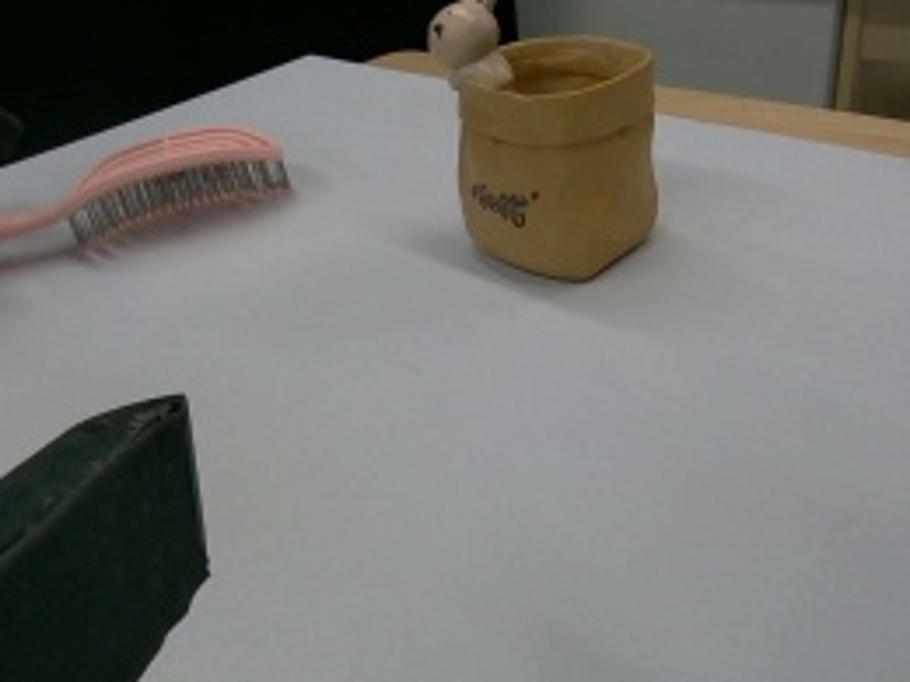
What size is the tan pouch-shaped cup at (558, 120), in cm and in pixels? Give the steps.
True size ≈ 10.5 cm
Edge pixels: (558, 36), (558, 278)
Apparent size = 278 - 36 = 242 px
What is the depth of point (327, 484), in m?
0.236
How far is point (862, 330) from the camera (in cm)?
26.0
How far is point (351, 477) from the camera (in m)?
0.237
